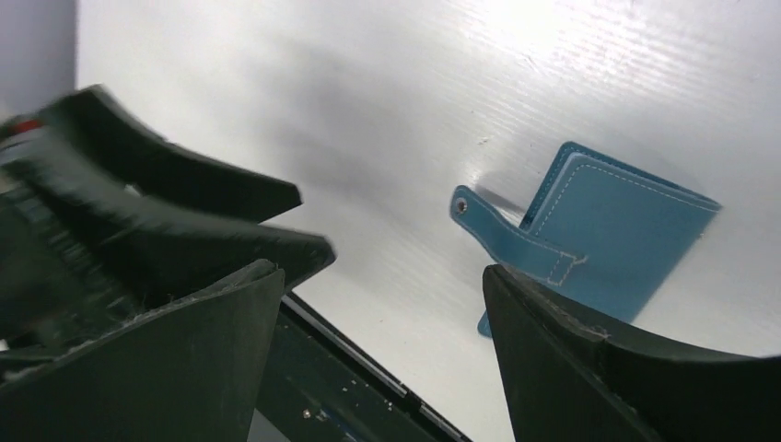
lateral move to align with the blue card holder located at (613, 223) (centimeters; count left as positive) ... -11.9
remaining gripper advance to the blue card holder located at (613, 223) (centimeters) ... 4.8
